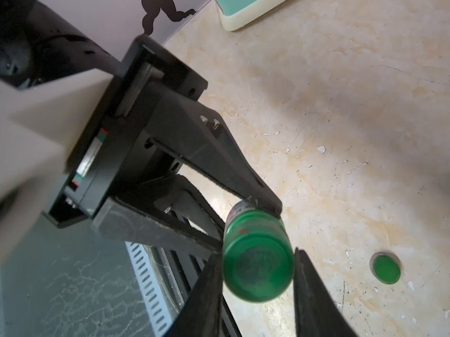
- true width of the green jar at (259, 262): 0.031m
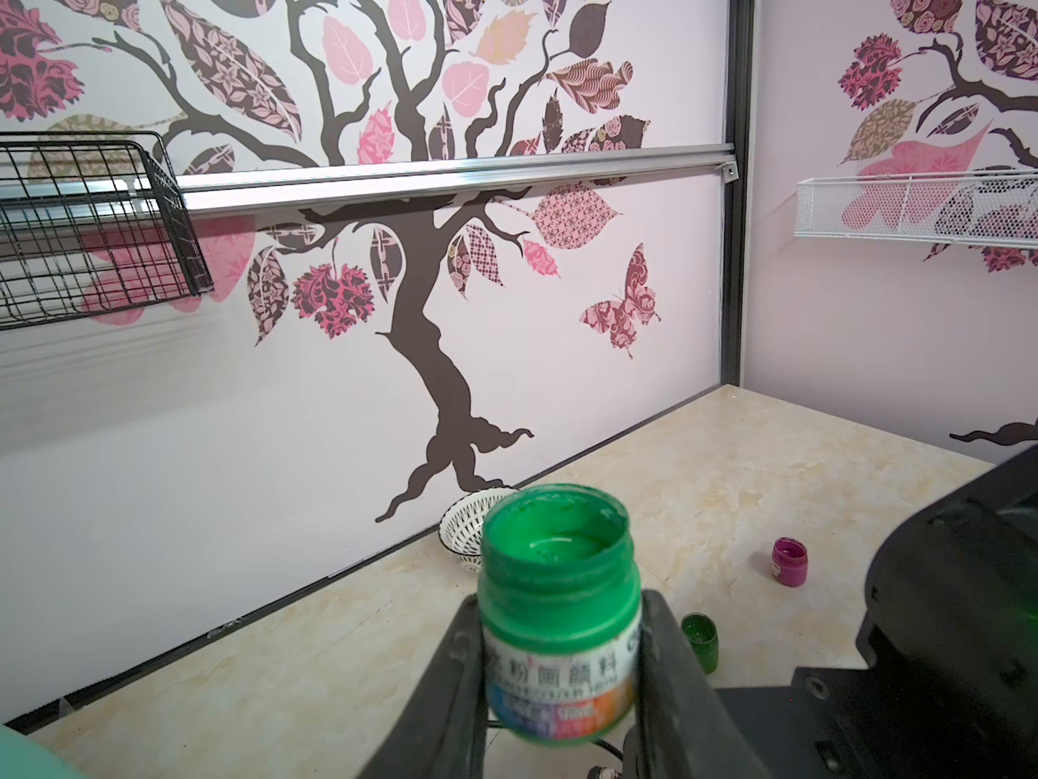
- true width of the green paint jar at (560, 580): 0.029m
